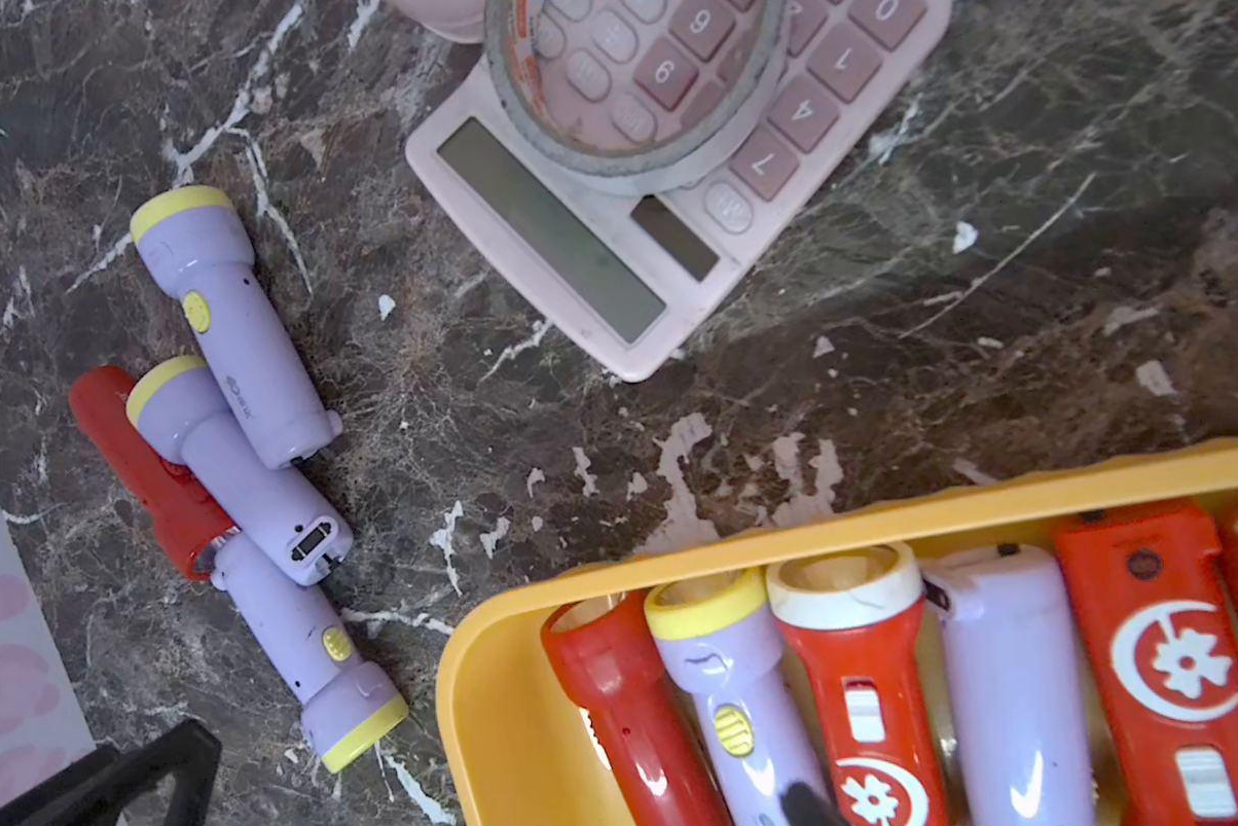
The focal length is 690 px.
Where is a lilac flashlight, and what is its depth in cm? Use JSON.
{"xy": [179, 411], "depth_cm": 33.8}
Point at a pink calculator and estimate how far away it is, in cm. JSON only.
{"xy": [624, 265], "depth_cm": 26.8}
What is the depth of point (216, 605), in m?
0.402
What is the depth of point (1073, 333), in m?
0.224
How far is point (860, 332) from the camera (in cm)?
24.5
